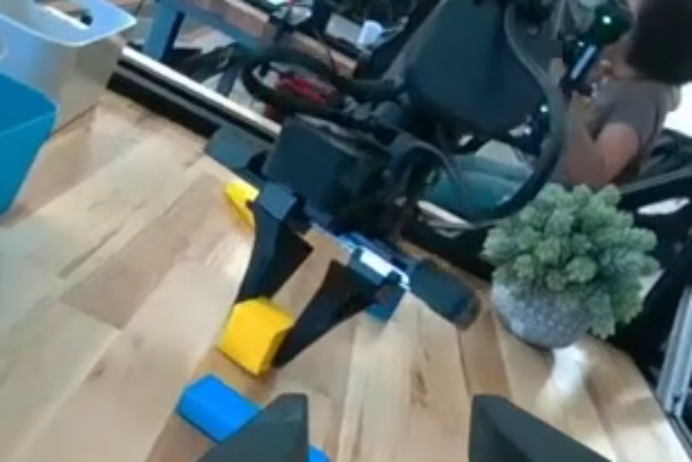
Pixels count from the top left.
Query: I'm curious how wide the yellow cube at (257, 324) is. [centimetres] Write numbers in words.
Result: Three centimetres
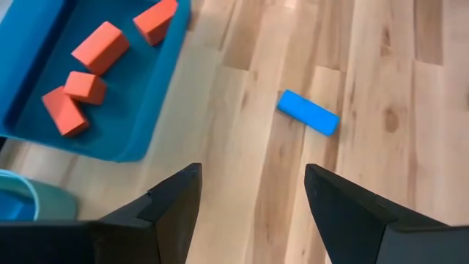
Query: I'm curious how wide the blue block at (305, 111) is. [centimetres] Write numbers in words.
Result: Three centimetres
